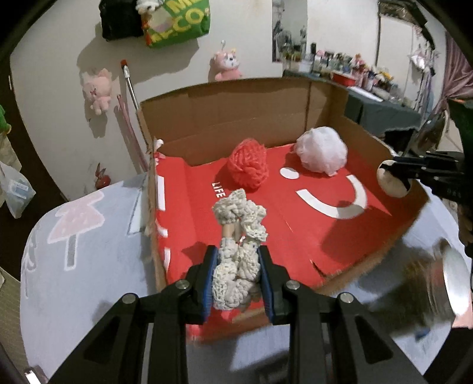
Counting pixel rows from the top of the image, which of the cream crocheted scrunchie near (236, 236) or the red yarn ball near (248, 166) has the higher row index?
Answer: the cream crocheted scrunchie
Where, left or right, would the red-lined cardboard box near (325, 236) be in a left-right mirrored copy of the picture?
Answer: left
